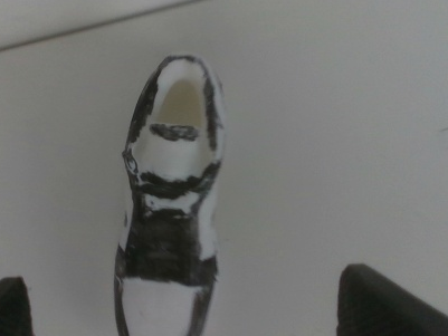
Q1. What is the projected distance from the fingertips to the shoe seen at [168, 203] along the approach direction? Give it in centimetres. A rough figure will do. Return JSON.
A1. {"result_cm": 13}

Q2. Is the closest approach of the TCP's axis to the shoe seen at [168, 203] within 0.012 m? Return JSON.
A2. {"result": false}

